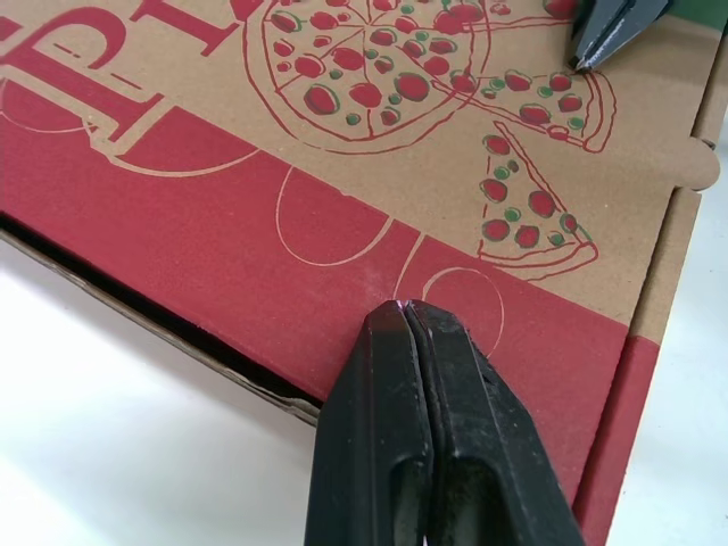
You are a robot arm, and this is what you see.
<question>camera to the point at column 520, row 327 distance pls
Options: 22 cm | 10 cm | 5 cm</question>
<answer>10 cm</answer>
<question>How far is the point at column 286, row 249 from the point at column 99, row 195?
Options: 4 cm | 5 cm</question>
<answer>5 cm</answer>
<question>Give me the depth of the lid at column 341, row 245.
Options: 11 cm | 21 cm</question>
<answer>11 cm</answer>
<question>The point at column 286, row 249 and the point at column 572, row 506: which one is nearer to the camera?
Options: the point at column 572, row 506 | the point at column 286, row 249</question>
<answer>the point at column 572, row 506</answer>
